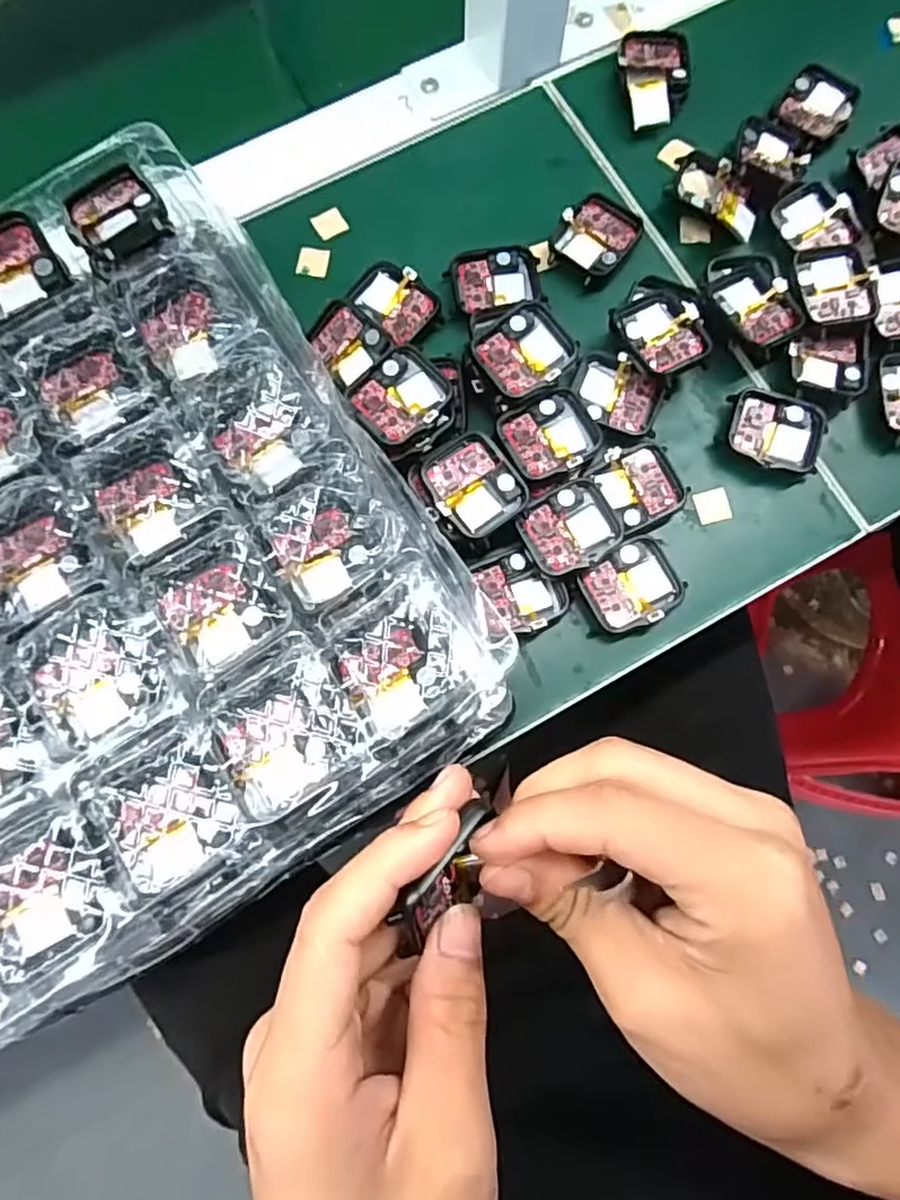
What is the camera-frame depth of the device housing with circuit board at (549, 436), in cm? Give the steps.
Edge pixels: (508, 458), (591, 419)
True size across the line of sight ≈ 4.3 cm
Size in the image = √((591 - 508)² + (458 - 419)²) = 92 px
Focal length ≈ 640 px
Distance = focal length × true size / size in the image = 640 × 4.3 / 92 = 29.9 cm
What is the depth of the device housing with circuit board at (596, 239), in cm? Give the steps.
Edge pixels: (636, 215), (585, 284)
True size across the line of sight ≈ 4.4 cm
Size in the image = √((636 - 585)² + (284 - 215)²) = 86 px
Distance = focal length × true size / size in the image = 640 × 4.4 / 86 = 32.7 cm
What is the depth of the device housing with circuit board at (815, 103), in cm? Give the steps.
Edge pixels: (787, 87), (849, 123)
True size across the line of sight ≈ 3.9 cm
Size in the image = √((849 - 787)² + (123 - 87)²) = 72 px
Distance = focal length × true size / size in the image = 640 × 3.9 / 72 = 34.7 cm
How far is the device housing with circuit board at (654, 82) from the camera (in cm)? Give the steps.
Edge pixels: (652, 31), (652, 129)
True size across the line of sight ≈ 5.3 cm
Size in the image = 129 - 31 = 98 px
Distance = focal length × true size / size in the image = 640 × 5.3 / 98 = 34.6 cm
